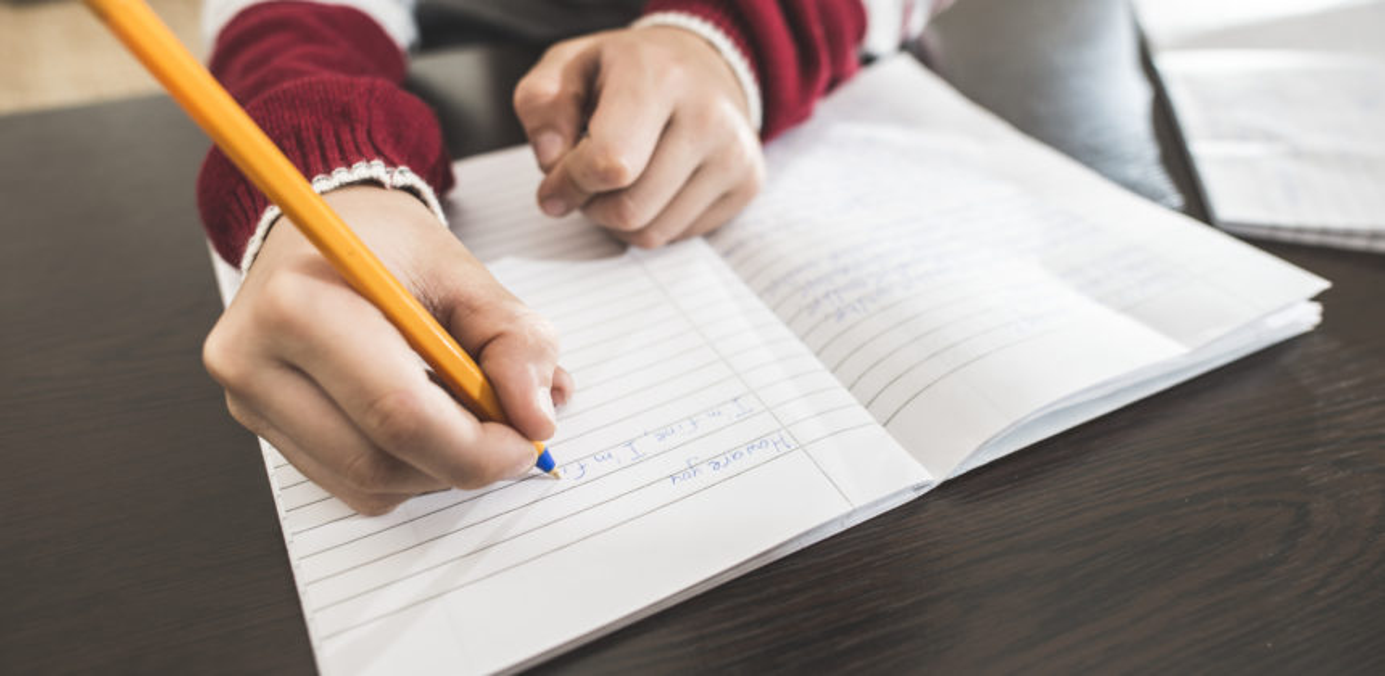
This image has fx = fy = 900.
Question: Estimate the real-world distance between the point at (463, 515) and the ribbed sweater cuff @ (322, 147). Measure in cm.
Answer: 12.2 cm

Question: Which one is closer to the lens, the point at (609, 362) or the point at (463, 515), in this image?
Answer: the point at (463, 515)

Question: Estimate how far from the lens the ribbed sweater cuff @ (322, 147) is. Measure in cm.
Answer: 26.7 cm

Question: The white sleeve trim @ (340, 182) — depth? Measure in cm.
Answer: 25.7 cm

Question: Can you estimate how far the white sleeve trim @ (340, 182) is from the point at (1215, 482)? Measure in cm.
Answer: 25.3 cm

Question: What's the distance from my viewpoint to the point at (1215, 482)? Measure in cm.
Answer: 23.7 cm

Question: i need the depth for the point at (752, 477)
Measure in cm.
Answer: 23.2 cm

